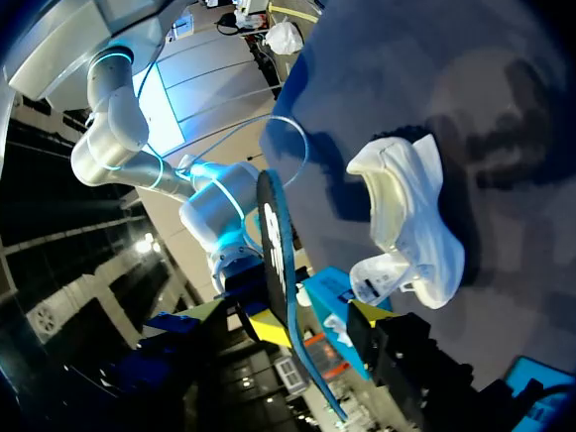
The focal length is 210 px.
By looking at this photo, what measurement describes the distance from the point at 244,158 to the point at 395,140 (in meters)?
2.09

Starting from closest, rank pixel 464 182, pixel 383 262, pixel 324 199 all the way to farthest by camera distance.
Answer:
pixel 464 182 → pixel 383 262 → pixel 324 199

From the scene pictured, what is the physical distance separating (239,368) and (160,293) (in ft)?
11.62

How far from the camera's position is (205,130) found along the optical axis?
6.399 ft

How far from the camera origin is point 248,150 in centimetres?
214.4

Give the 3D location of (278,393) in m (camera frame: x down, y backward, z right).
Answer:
(5.331, -4.611, -0.298)

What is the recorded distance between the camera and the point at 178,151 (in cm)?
189.1

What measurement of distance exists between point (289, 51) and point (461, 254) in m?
1.93

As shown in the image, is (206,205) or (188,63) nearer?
(206,205)

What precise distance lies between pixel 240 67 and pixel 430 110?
100.47 inches

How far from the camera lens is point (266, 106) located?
212.5cm

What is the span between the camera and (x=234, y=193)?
1.197 ft

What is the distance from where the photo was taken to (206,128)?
1.95m

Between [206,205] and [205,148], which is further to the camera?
[205,148]

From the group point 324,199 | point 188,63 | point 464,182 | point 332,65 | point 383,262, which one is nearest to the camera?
point 464,182

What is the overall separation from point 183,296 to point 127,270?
86.20 inches

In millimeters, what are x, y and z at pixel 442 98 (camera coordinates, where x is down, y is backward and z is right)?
(-146, -173, 188)

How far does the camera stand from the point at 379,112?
288mm

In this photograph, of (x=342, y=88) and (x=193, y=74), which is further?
(x=193, y=74)

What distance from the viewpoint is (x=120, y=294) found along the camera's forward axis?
3540mm

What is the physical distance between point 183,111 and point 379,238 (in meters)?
2.35

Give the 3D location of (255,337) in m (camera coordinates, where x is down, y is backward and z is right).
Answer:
(0.161, -0.243, -0.044)

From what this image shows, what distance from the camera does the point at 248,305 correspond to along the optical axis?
8.12 inches
